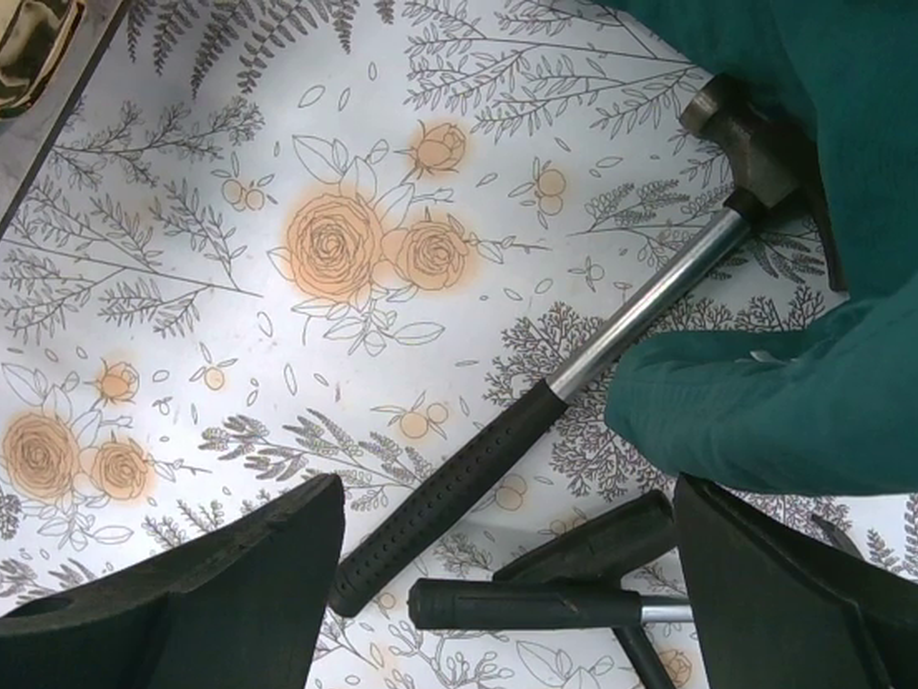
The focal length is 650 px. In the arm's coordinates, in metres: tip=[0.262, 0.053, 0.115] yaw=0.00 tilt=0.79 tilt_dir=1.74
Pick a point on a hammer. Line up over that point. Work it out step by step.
Hammer: at (769, 153)
Where the gripper would land: (557, 428)
Error right in the picture ~ 0.071 m
Error up in the picture ~ 0.095 m
Picture right, in the arm's axes = (cos(yaw), sin(yaw)) = (cos(0.00), sin(0.00)) = (1.000, 0.000)
Picture up, in the arm's axes = (-sin(yaw), cos(yaw)) = (0.000, 1.000)
Move = error right * picture right + error up * picture up = 0.071 * (1.000, 0.000) + 0.095 * (0.000, 1.000) = (0.071, 0.095) m
Goal = tip + move = (0.262, 0.053) + (0.071, 0.095) = (0.333, 0.148) m
Distance to move = sqrt(0.071**2 + 0.095**2) = 0.119 m
Lined up to begin with (within 0.02 m)? 0.119 >= 0.02, so no
